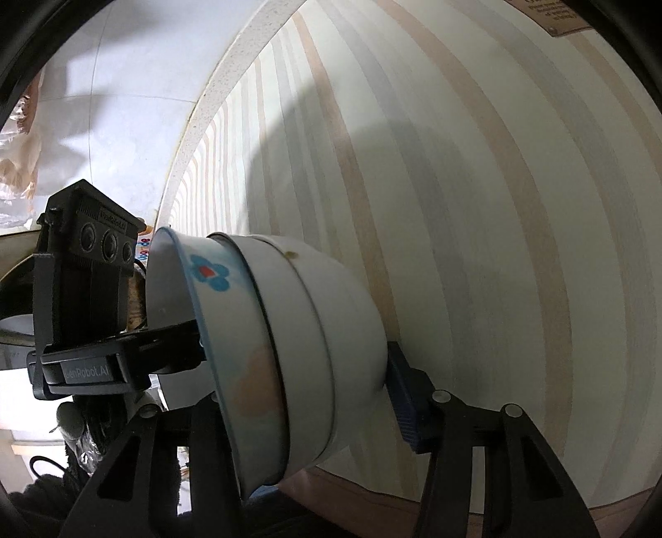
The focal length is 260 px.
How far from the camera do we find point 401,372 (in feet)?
0.303

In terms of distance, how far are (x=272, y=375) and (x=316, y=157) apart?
0.128 m

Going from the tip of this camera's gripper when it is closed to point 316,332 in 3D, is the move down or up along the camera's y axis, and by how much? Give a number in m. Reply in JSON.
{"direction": "up", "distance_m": 0.020}

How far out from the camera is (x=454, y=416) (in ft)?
0.211

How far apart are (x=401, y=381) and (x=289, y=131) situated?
0.176m

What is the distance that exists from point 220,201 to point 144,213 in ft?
1.457

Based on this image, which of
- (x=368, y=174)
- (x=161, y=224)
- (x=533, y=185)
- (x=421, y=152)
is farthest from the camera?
(x=161, y=224)

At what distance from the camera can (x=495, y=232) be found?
0.076 metres

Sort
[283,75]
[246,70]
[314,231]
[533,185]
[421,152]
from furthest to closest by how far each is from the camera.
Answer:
[246,70], [283,75], [314,231], [421,152], [533,185]

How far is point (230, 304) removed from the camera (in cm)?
6.6

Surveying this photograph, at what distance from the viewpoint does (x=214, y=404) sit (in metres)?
0.072

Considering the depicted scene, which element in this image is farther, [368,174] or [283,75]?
[283,75]

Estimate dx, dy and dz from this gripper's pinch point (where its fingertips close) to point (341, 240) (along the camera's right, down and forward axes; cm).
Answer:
(0.5, -5.8, 0.2)

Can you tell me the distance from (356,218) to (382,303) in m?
0.043

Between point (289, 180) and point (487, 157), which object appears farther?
point (289, 180)

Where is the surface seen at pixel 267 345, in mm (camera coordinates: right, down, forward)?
(-18, 18, 69)

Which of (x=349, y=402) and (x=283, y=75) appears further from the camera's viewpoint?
(x=283, y=75)

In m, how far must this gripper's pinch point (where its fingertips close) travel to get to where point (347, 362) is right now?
0.047

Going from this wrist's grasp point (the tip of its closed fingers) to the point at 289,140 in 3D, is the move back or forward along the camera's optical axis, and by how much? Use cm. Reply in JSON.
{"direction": "forward", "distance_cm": 3.6}

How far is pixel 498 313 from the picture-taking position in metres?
0.076

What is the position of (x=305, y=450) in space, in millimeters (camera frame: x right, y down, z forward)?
(-8, 57, 73)

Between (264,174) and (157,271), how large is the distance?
0.119m

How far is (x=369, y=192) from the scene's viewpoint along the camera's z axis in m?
0.117

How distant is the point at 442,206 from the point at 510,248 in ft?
0.104

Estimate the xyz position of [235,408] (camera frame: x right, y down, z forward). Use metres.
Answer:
(-0.024, 0.033, 0.057)

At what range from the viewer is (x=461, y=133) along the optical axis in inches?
3.14

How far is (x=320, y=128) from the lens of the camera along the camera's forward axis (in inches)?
5.51
